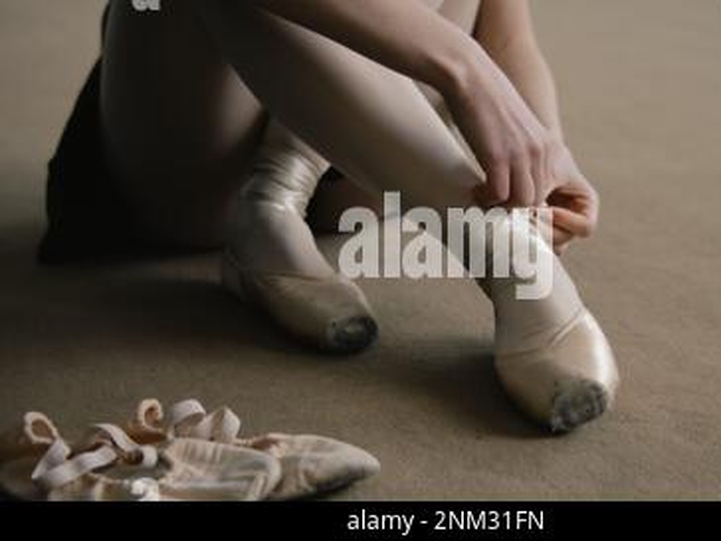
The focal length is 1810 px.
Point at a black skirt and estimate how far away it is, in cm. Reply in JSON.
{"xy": [84, 191], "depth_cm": 180.4}
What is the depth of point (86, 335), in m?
1.683
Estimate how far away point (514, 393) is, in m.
1.584
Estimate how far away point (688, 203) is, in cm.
209.9
